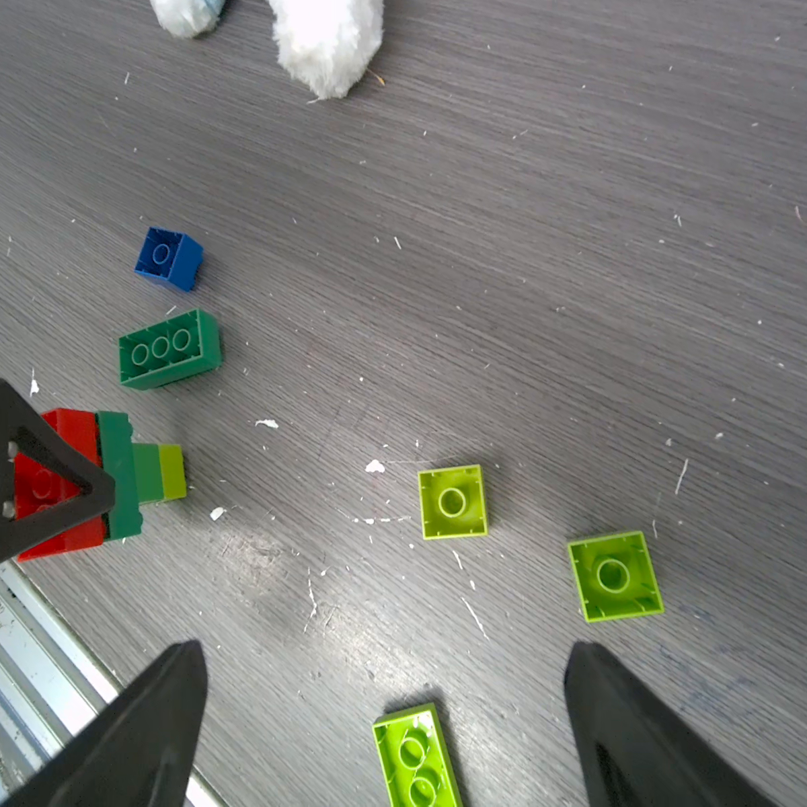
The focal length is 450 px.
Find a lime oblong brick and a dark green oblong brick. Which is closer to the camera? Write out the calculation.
Lime oblong brick: pixel (414, 758), depth ≈ 22.1 cm
Dark green oblong brick: pixel (168, 346), depth ≈ 28.8 cm
Depths: 22.1 < 28.8
Answer: lime oblong brick
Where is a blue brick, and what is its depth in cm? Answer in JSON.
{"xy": [168, 258], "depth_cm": 30.2}
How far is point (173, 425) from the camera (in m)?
0.30
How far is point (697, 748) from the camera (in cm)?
6.4
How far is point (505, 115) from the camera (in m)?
0.27
